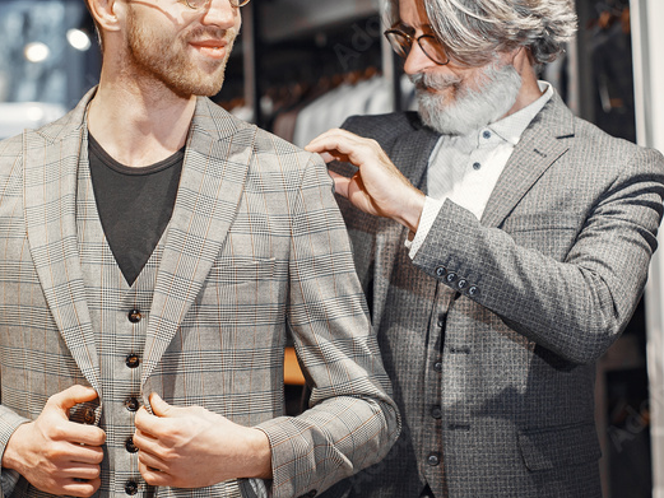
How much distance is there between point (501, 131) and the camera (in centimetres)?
204

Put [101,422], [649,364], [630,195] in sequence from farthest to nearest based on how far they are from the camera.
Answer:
[649,364] → [630,195] → [101,422]

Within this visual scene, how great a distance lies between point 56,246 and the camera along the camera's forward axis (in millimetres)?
1615

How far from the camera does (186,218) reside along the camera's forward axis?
162cm

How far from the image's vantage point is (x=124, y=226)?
166 centimetres

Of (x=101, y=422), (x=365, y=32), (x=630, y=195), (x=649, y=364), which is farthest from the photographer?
(x=365, y=32)

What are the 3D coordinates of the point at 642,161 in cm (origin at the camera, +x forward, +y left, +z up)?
(198, -52, 15)

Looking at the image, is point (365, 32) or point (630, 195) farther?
point (365, 32)

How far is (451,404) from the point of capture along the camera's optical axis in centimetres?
189

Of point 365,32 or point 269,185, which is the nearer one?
point 269,185

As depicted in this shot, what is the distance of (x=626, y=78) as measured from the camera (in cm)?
395

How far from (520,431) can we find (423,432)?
15 cm

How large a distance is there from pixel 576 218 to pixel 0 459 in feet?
3.18

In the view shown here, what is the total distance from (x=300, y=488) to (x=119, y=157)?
55 centimetres

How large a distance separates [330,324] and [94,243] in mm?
347

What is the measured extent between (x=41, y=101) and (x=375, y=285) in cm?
579

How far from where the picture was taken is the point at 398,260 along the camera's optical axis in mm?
1998

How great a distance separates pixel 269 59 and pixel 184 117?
4.30m

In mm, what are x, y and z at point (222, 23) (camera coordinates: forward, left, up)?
(1650, 155, 319)

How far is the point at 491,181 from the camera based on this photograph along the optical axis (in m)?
2.02

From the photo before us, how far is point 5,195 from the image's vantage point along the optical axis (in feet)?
5.50

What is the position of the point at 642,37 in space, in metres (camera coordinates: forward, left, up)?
(3.48, -0.92, 0.63)

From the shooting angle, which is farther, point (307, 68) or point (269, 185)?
point (307, 68)
